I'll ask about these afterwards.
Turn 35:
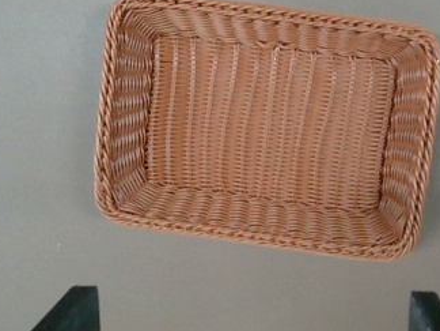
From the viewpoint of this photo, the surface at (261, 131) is 0.597 metres away.
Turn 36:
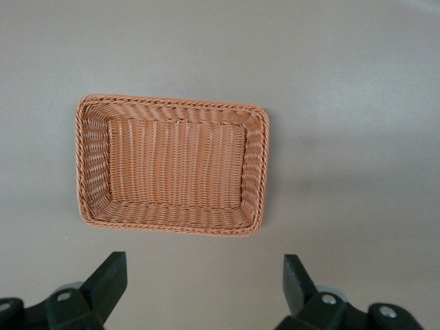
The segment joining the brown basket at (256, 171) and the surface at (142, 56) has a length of 0.310 metres.
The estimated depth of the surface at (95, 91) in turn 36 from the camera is 0.517 metres.
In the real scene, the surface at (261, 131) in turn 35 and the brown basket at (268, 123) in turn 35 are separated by 0.012 metres, point to point.
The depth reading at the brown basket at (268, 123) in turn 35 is 0.593 metres.
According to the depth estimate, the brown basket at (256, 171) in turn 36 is 0.496 metres from the camera.
